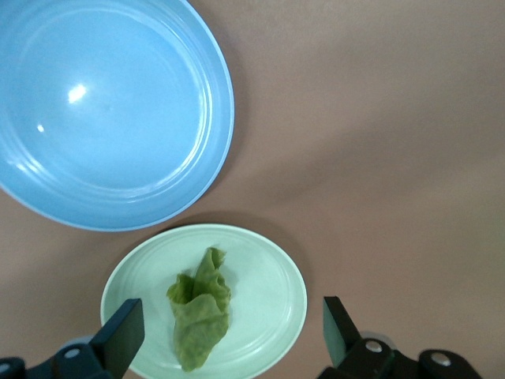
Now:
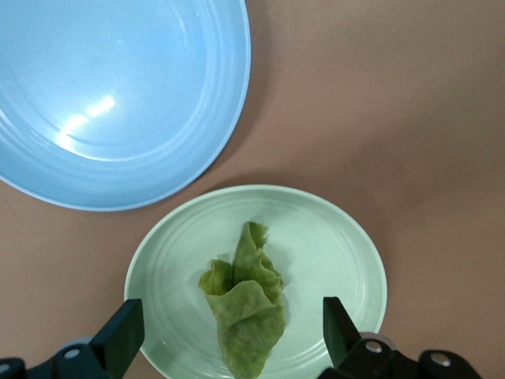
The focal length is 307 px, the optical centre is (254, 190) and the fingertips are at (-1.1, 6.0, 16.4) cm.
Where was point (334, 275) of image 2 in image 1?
[270, 293]
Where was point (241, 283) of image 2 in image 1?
[200, 295]
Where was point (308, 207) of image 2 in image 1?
[257, 242]
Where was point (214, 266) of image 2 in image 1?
[179, 279]
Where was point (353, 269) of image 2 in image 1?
[285, 290]
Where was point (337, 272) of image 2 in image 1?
[273, 291]
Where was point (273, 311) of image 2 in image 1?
[220, 317]
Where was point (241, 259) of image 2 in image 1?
[201, 275]
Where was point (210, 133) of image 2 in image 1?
[193, 180]
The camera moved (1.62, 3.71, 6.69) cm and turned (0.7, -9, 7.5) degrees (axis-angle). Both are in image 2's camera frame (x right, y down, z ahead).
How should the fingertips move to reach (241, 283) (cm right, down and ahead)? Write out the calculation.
Same point in image 1: (200, 295)
Lens distortion: small
With the camera's turn undone = (200, 295) rotated by (-0.7, 9, -7.5) degrees = (263, 301)
Parallax in x = 263 − 241 = 22 px
Pixels from centre = 263 − 254 = 9 px
Depth = (focal length × move right − pixels from centre × move ahead) ÷ parallax = (307 × 1.62 − 9 × 6.69) ÷ 22 = (497.34 − 60.21) ÷ 22 = 437.13 ÷ 22 = 19.9 cm
Right of the camera = (x − centre x) × depth ÷ focal length = (241 − 254) × 19.9 ÷ 307 = -0.8 cm
Down from the camera = (y − centre y) × depth ÷ focal length = (283 − 190) × 19.9 ÷ 307 = 6.0 cm
Offset = (right, down, depth) − fingertips = (-0.8, 6.0, 19.9) − (-1.1, 6.0, 16.4) = (0.3, 0.0, 3.5) cm
Between the fingers? no
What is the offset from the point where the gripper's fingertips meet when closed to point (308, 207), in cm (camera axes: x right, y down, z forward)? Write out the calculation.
Same point in image 1: (257, 242)
Lens distortion: small
With the camera's turn undone = (257, 242) rotated by (-0.7, 9, -7.5) degrees = (313, 243)
Parallax in y = 243 − 207 = 36 px
Pixels from centre = 243 − 190 = 53 px
Depth = (focal length × move down − pixels from centre × move ahead) ÷ parallax = (307 × 3.71 − 53 × 6.69) ÷ 36 = (1138.97 − 354.57) ÷ 36 = 784.4 ÷ 36 = 21.8 cm
Right of the camera = (x − centre x) × depth ÷ focal length = (308 − 254) × 21.8 ÷ 307 = 3.8 cm
Down from the camera = (y − centre y) × depth ÷ focal length = (207 − 190) × 21.8 ÷ 307 = 1.2 cm
Offset = (right, down, depth) − fingertips = (3.8, 1.2, 21.8) − (-1.1, 6.0, 16.4) = (4.9, -4.8, 5.4) cm
Between the fingers? no
